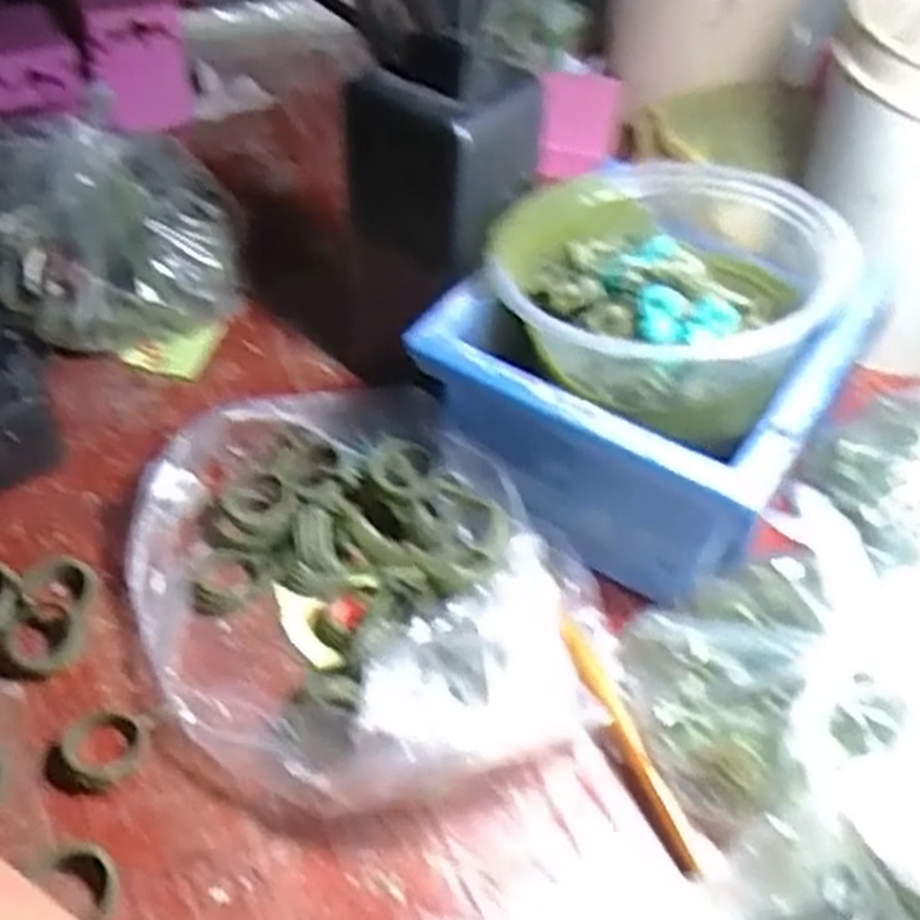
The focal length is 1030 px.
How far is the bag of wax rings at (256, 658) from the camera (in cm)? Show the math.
Endpoints: (264, 399), (414, 802)
Actual size: about 13.8 cm
Apparent size = sqrt((414 - 264)^2 + (802 - 399)^2) = 430 px
Distance = focal length * actual size / apparent size = 1030 * 13.8 / 430 = 33.1 cm
